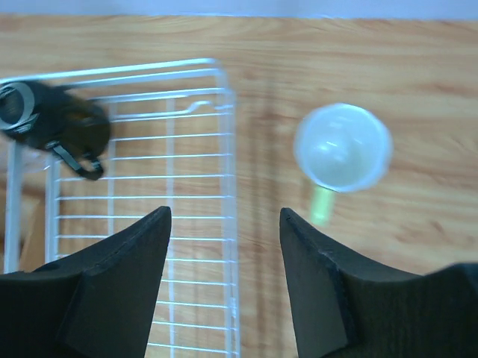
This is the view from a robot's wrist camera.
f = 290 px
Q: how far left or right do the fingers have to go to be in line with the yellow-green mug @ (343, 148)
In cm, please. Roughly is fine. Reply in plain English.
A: The arm's lateral step to align the jaws with the yellow-green mug @ (343, 148) is 11 cm to the right.
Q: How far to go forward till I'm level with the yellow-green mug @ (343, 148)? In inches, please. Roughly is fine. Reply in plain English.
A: Depth-wise, along the approach, the yellow-green mug @ (343, 148) lies in front of the fingers by 5 in.
